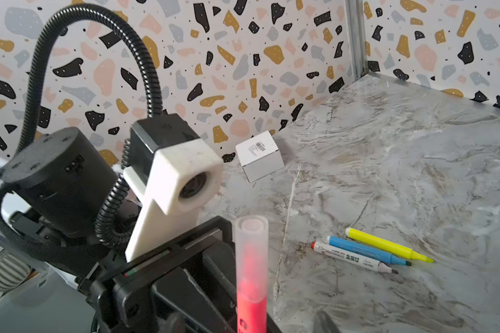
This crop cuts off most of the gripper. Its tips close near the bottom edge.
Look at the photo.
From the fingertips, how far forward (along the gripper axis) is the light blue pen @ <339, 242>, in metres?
0.287 m more.
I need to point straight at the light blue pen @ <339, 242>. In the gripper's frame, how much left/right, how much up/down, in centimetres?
It's 14.5 cm to the right and 20.7 cm down.
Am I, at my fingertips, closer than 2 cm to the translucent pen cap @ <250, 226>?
No.
